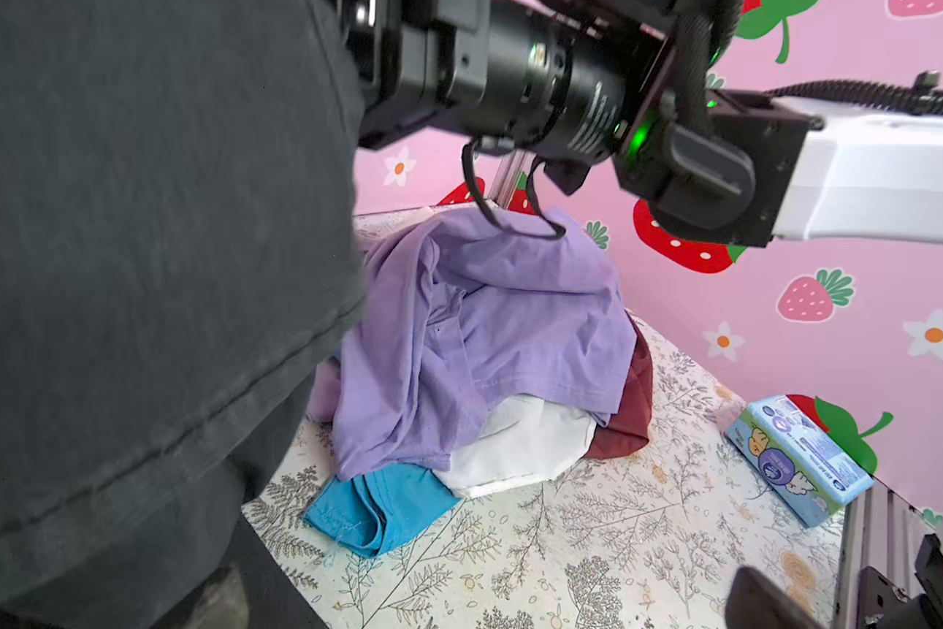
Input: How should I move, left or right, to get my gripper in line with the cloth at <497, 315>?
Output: right
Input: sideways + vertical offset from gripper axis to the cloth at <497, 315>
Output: 1.1 cm right, then 12.5 cm down
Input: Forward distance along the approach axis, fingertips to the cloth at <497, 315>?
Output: 34.8 cm
